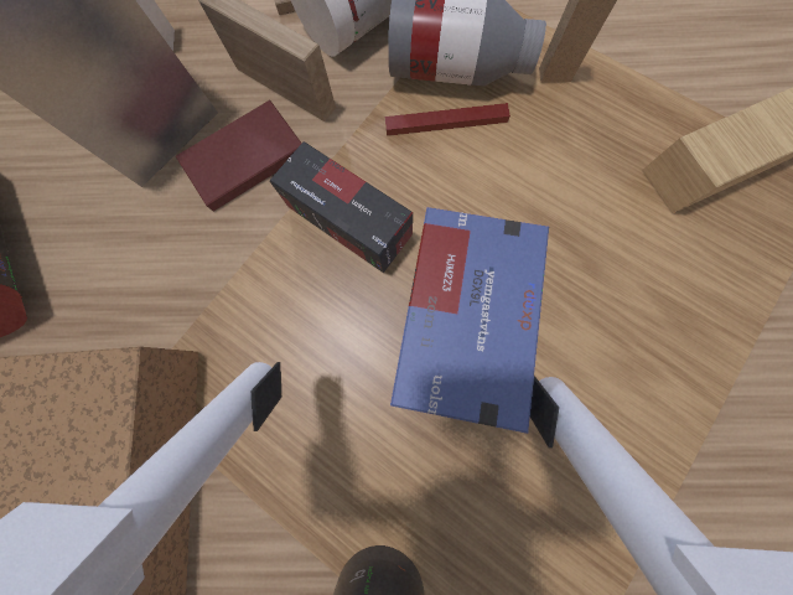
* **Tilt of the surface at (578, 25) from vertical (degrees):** 0
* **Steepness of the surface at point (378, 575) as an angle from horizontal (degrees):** 90
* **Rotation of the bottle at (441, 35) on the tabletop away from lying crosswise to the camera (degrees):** 9
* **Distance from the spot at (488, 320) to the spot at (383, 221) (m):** 0.098
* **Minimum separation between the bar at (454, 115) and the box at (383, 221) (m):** 0.053
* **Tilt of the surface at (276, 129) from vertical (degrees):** 90
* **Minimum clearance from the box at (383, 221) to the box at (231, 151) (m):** 0.018
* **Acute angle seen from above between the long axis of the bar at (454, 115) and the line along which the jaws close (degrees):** 9
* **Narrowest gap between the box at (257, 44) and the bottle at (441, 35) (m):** 0.043
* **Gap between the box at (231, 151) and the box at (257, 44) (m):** 0.012
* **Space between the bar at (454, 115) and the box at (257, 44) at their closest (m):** 0.040
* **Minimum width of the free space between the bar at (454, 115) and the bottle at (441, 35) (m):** 0.013
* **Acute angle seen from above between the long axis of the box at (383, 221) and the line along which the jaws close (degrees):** 33
